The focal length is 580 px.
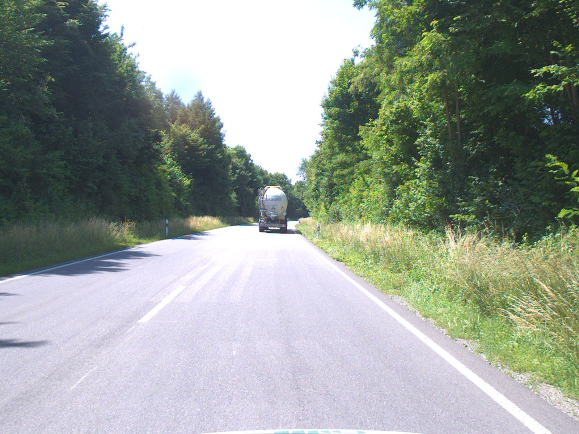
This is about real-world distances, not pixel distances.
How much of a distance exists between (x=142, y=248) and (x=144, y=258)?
4.80 m

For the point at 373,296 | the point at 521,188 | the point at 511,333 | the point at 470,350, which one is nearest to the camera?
the point at 470,350

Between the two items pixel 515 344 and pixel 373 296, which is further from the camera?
pixel 373 296

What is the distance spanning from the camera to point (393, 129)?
28289mm

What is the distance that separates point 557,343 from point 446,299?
4.43 meters

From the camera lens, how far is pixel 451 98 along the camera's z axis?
22.3 meters

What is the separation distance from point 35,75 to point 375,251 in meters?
24.4

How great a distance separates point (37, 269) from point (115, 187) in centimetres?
2651

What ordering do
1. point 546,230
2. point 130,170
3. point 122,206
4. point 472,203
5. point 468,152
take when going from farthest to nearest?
point 130,170
point 122,206
point 468,152
point 472,203
point 546,230

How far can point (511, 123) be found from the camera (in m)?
19.1

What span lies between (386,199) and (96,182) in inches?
676

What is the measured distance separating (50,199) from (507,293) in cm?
2437

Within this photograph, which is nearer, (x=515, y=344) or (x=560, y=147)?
(x=515, y=344)

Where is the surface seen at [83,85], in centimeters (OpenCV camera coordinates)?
(-1241, -755, 3517)

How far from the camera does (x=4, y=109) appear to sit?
26815 mm

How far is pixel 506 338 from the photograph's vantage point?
734 centimetres

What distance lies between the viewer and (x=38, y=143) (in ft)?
93.1

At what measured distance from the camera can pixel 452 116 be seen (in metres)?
22.2

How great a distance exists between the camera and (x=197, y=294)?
11093 mm

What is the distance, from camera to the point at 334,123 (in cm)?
4613

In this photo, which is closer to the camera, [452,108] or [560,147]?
[560,147]

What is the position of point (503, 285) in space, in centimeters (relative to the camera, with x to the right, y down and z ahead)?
(315, 95, 860)

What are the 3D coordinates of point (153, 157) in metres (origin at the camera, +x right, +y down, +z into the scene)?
(-11.35, -4.76, 48.79)
